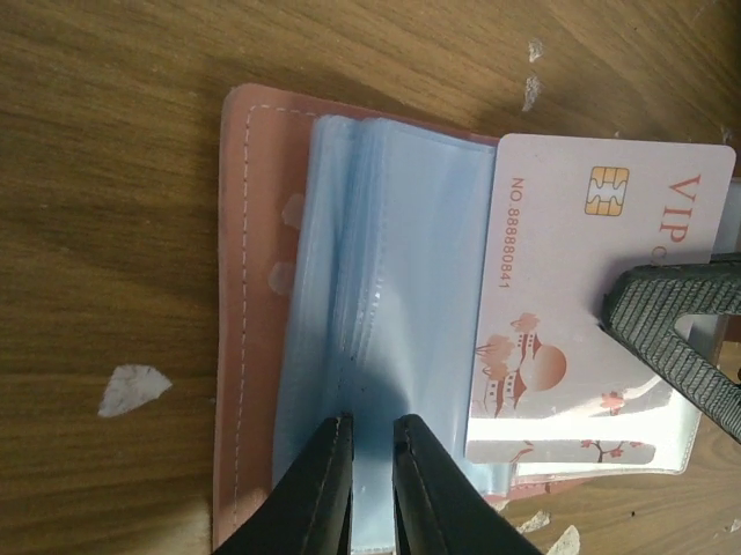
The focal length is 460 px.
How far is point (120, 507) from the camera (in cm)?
8.2
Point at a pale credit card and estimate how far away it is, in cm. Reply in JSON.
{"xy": [587, 208], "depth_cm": 10.6}
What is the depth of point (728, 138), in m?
0.187
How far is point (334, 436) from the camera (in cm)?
8.2
